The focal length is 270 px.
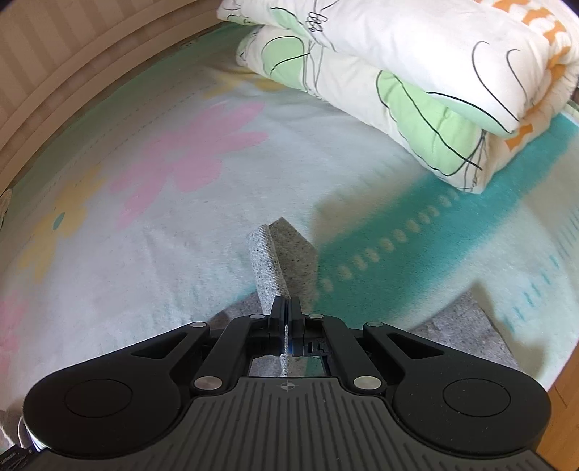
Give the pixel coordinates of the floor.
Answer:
[565,399]

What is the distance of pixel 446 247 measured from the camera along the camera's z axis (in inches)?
8.63

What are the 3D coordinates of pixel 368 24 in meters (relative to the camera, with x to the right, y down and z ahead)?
(0.075, -0.195, 0.176)

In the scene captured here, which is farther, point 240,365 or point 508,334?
point 508,334

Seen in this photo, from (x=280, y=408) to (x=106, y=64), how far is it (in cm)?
125.8

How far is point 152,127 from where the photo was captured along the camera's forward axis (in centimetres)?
50.4

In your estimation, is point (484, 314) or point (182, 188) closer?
point (484, 314)

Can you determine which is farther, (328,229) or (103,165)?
(103,165)

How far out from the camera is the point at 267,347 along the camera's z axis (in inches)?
3.69

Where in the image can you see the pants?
(268, 261)

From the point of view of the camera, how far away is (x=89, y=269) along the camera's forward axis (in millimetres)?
321

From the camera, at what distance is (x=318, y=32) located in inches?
9.09

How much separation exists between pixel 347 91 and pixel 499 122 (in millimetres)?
199

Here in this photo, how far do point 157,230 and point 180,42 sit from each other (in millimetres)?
1021

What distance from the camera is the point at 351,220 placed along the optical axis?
0.258m

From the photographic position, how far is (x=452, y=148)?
205 millimetres

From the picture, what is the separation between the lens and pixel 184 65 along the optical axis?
28.65 inches

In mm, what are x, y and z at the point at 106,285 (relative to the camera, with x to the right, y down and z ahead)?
(-229, 56, 290)

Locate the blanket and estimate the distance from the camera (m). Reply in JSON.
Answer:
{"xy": [163, 236], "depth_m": 0.304}

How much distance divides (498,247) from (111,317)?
424 mm
